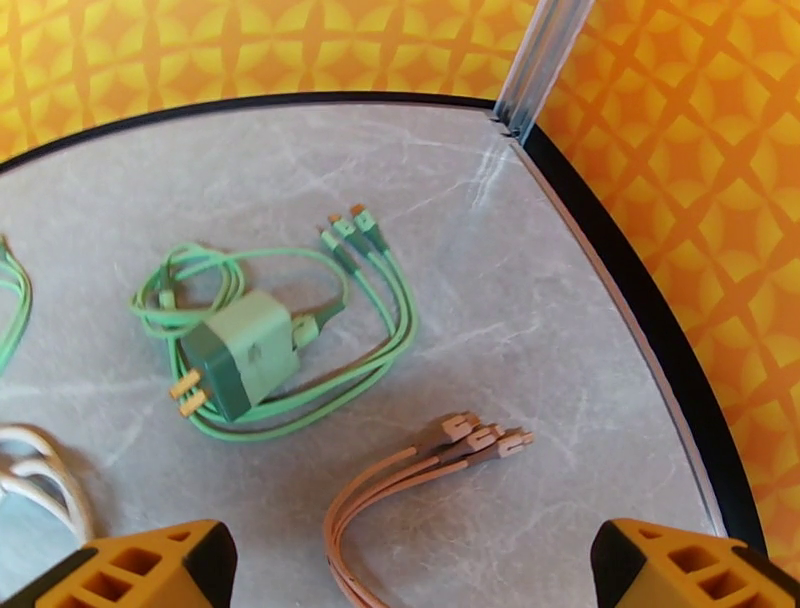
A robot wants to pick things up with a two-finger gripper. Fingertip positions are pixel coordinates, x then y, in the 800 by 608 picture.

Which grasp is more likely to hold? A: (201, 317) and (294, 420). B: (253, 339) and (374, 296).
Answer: A

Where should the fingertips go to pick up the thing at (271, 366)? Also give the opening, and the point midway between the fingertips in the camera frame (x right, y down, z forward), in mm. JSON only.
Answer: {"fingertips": [[172, 376], [300, 331]], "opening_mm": 66, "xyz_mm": [-81, 12, 181]}

